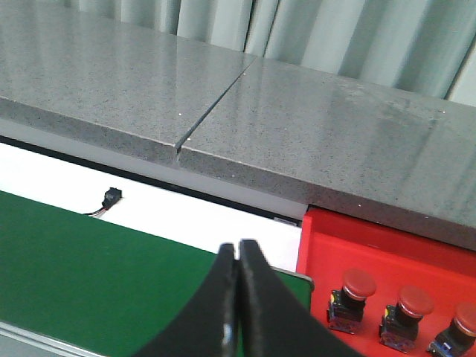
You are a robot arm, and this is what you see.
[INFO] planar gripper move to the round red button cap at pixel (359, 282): 13.5 cm to the right, 19.5 cm down
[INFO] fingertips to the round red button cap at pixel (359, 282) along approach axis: 24.8 cm
